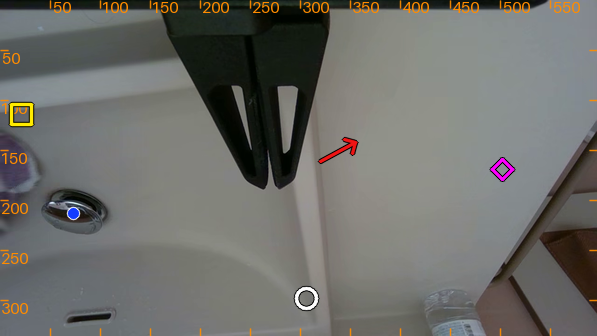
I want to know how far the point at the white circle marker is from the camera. 35.7 centimetres
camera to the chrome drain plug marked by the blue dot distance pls 36.4 centimetres
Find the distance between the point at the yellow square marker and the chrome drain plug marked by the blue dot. 13.2 centimetres
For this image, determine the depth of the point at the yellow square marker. 28.9 centimetres
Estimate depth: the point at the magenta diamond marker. 28.6 centimetres
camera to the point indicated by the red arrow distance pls 25.9 centimetres
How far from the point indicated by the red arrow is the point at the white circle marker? 20.8 centimetres
